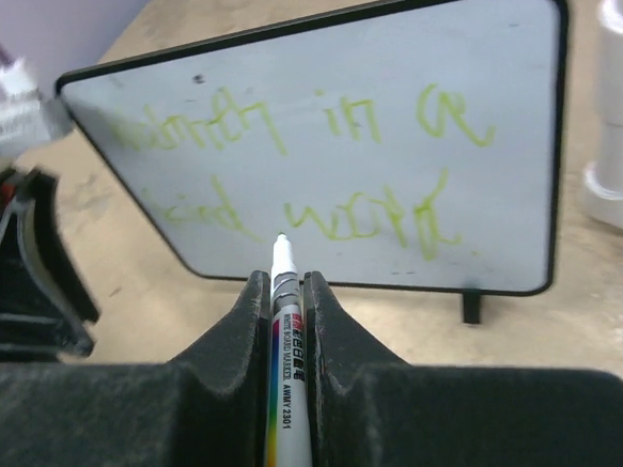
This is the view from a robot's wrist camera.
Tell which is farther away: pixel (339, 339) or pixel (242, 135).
Pixel (242, 135).
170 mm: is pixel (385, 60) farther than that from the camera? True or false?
True.
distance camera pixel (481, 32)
About 197 mm.
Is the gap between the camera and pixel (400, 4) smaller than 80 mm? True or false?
False.
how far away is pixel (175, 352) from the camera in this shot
About 429 mm.
